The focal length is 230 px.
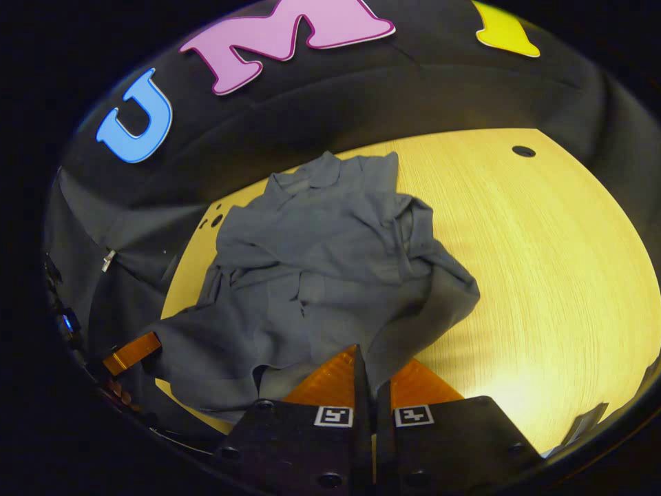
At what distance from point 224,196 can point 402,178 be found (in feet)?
1.953

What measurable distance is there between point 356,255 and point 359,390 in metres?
0.214

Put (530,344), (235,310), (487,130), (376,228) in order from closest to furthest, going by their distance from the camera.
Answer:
1. (530,344)
2. (376,228)
3. (235,310)
4. (487,130)

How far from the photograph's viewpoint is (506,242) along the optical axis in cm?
22.9

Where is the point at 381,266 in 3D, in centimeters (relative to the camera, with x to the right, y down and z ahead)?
(6.3, 2.6, 26.7)

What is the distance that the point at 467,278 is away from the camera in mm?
207

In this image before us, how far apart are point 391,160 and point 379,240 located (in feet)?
0.720

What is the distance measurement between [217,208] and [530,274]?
824 millimetres

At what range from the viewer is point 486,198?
28.4 cm

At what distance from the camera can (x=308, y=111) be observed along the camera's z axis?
397mm

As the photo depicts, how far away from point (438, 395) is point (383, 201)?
27.4 centimetres

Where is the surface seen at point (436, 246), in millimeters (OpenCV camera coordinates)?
(133, -2, 257)

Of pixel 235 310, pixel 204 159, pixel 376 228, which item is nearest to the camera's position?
pixel 376 228

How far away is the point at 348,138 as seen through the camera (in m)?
0.484

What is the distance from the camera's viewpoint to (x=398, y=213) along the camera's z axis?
269 millimetres

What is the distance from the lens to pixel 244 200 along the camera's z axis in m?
0.611

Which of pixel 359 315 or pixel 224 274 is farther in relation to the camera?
pixel 224 274

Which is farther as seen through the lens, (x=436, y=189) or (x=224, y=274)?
(x=224, y=274)

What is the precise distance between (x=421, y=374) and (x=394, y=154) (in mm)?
433

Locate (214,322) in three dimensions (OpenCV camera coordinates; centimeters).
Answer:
(-20.2, 13.8, 31.9)

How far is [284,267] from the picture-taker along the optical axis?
1.167ft

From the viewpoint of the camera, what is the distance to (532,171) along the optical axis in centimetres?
26.4

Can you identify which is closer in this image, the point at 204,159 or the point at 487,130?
the point at 487,130
